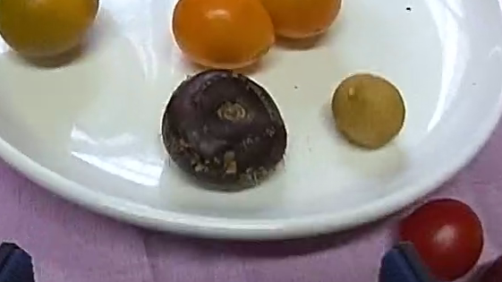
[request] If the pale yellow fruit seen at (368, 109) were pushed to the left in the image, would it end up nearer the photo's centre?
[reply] Yes.
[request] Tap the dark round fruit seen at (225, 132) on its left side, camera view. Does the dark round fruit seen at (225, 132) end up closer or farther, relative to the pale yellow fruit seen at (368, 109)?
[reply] Closer.
